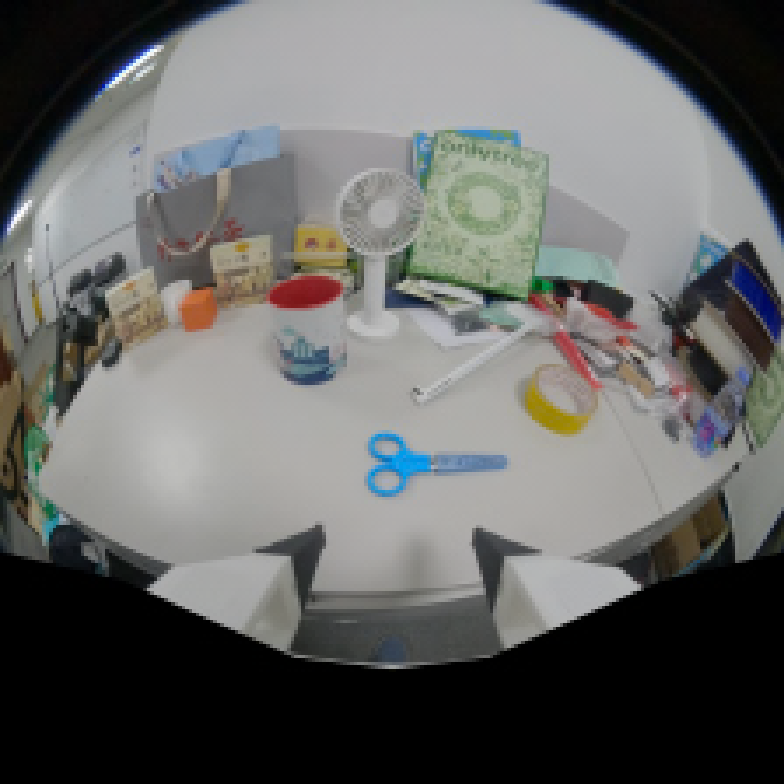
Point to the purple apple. I can't spot any purple apple.
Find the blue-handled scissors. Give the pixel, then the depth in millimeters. [421, 463], 257 millimeters
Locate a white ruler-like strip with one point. [470, 369]
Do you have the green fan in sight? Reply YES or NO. NO
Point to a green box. [477, 215]
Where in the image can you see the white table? [211, 474]
